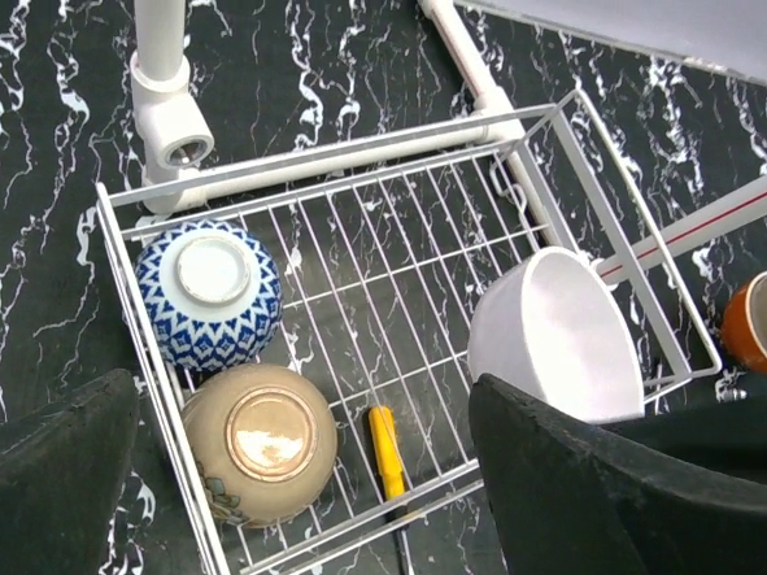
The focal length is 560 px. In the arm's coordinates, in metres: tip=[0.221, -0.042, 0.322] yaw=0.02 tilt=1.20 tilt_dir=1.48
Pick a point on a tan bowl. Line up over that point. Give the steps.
Tan bowl: pixel (262, 441)
Spot straight below the gripper: (212, 446)
Gap right in the image ≈ 0.030 m
Gap up in the image ≈ 0.003 m
Image right, in the arm's axes = (cos(yaw), sin(yaw)) = (cos(0.02), sin(0.02)) = (1.000, 0.020)
Image up, in the arm's axes = (-sin(yaw), cos(yaw)) = (-0.020, 1.000)
Move = gap right · image right + gap up · image up = 0.030 · (1.000, 0.020) + 0.003 · (-0.020, 1.000) = (0.030, 0.004) m
Goal = tip + move = (0.221, -0.042) + (0.030, 0.004) = (0.251, -0.038) m
Length of the move = √(0.030² + 0.004²) = 0.030 m
Lined up already (within 0.02 m)? 0.030 ≥ 0.02, so no
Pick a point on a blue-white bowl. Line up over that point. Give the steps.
Blue-white bowl: pixel (209, 292)
Spot straight below the gripper: (212, 446)
Gap right in the image ≈ -0.006 m
Gap up in the image ≈ 0.099 m
Image right, in the arm's axes = (cos(yaw), sin(yaw)) = (cos(0.02), sin(0.02)) = (1.000, 0.020)
Image up, in the arm's axes = (-sin(yaw), cos(yaw)) = (-0.020, 1.000)
Move = gap right · image right + gap up · image up = -0.006 · (1.000, 0.020) + 0.099 · (-0.020, 1.000) = (-0.008, 0.099) m
Goal = tip + move = (0.221, -0.042) + (-0.008, 0.099) = (0.213, 0.057) m
Length of the move = √((-0.008)² + 0.099²) = 0.099 m
Lined up already (within 0.02 m)? 0.099 ≥ 0.02, so no
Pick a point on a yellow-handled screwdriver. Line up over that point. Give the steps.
Yellow-handled screwdriver: pixel (387, 454)
Spot straight below the gripper: (212, 446)
Gap right in the image ≈ 0.151 m
Gap up in the image ≈ 0.003 m
Image right, in the arm's axes = (cos(yaw), sin(yaw)) = (cos(0.02), sin(0.02)) = (1.000, 0.020)
Image up, in the arm's axes = (-sin(yaw), cos(yaw)) = (-0.020, 1.000)
Move = gap right · image right + gap up · image up = 0.151 · (1.000, 0.020) + 0.003 · (-0.020, 1.000) = (0.151, 0.006) m
Goal = tip + move = (0.221, -0.042) + (0.151, 0.006) = (0.372, -0.036) m
Length of the move = √(0.151² + 0.006²) = 0.151 m
Lined up already (within 0.02 m)? 0.151 ≥ 0.02, so no
